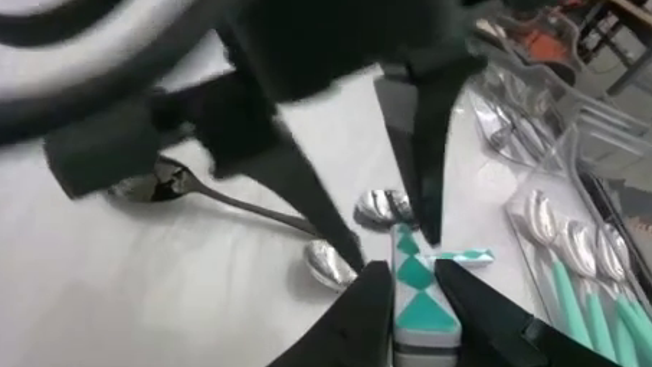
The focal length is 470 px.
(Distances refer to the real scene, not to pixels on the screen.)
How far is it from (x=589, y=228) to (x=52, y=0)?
0.499 m

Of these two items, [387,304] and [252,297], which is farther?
[252,297]

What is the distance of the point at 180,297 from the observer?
247 mm

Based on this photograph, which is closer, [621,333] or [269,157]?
[269,157]

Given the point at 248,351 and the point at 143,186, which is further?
the point at 143,186

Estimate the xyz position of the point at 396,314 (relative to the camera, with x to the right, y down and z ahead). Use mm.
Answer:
(12, 23, 80)

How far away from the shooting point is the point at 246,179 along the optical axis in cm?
32.2

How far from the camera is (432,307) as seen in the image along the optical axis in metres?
0.083

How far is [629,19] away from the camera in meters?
3.015

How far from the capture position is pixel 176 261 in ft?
0.851

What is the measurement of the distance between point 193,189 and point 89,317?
0.306 feet

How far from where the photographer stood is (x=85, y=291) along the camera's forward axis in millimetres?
229

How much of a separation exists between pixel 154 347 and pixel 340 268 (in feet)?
0.370

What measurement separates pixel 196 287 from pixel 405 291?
0.189 m

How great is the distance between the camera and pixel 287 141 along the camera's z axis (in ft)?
0.495

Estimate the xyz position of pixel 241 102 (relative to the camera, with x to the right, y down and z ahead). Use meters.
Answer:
(-0.026, -0.025, 0.146)

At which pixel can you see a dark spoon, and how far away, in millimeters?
(182, 189), 284 millimeters

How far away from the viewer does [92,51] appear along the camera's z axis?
341 millimetres
